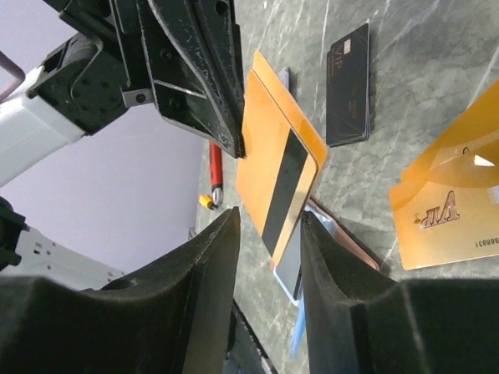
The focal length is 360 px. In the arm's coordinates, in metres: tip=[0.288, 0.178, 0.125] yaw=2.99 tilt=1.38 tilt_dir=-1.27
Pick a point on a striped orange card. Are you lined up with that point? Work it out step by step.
Striped orange card: pixel (276, 165)
Spot straight below the gripper: (461, 224)
Gap right in the image ≈ 0.005 m (measured in the arm's xy plane; from this camera angle, the point appears left of the landing spot)
Gap up in the image ≈ 0.021 m
Image right, in the arm's axes = (cos(yaw), sin(yaw)) = (cos(2.99), sin(2.99)) = (-0.989, 0.151)
Image up, in the arm's axes = (-sin(yaw), cos(yaw)) = (-0.151, -0.989)
Move = gap right × image right + gap up × image up = 0.005 × (-0.989, 0.151) + 0.021 × (-0.151, -0.989) = (-0.008, -0.020) m
Goal = tip + move = (0.288, 0.178) + (-0.008, -0.020) = (0.280, 0.158) m
Length of the move = √((-0.008)² + (-0.020)²) = 0.022 m
Lined up (within 0.02 m)? 0.022 ≥ 0.02, so no
